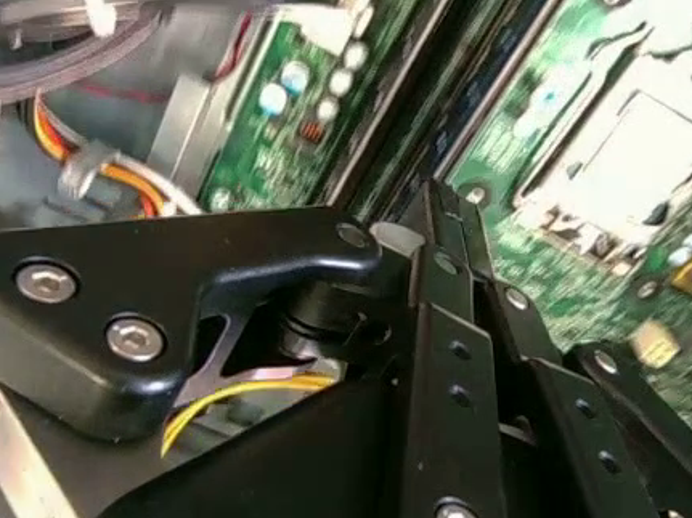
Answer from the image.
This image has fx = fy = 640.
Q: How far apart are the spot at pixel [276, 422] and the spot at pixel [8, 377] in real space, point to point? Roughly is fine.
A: Roughly 3 cm in a straight line.
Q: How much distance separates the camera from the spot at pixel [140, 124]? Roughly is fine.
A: Looks like 22 cm.
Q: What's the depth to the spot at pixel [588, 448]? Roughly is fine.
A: The camera is 8 cm from the spot at pixel [588, 448].
